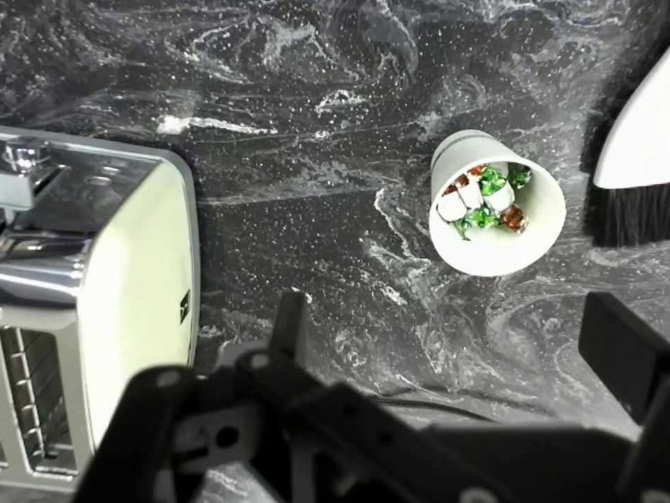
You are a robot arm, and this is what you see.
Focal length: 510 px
Which one is more distant from the lens: pixel (14,324) or pixel (432,48)?
A: pixel (14,324) B: pixel (432,48)
=> B: pixel (432,48)
From where this photo was taken, how far away is pixel (484,137)?
A: 619 mm B: 388 mm C: 153 mm D: 243 mm
=> B: 388 mm
Depth reading at pixel (452,89)?
A: 768 mm B: 407 mm
=> B: 407 mm
quick q: pixel (410,234) under 300 mm from the cam?
A: No B: Yes
=> A: No
Please tell me the depth of pixel (190,288) as seen from the camera.
A: 458 mm B: 807 mm
=> A: 458 mm
Any idea how far pixel (410,234) is from pixel (190,288)?
A: 404 mm B: 1597 mm C: 203 mm D: 803 mm
=> C: 203 mm
How far off is pixel (452,89) from pixel (484,137)?
A: 25 mm B: 51 mm
=> B: 51 mm
What's the straight distance from pixel (14,324) over to pixel (432,48)?
A: 341 mm B: 502 mm
=> A: 341 mm
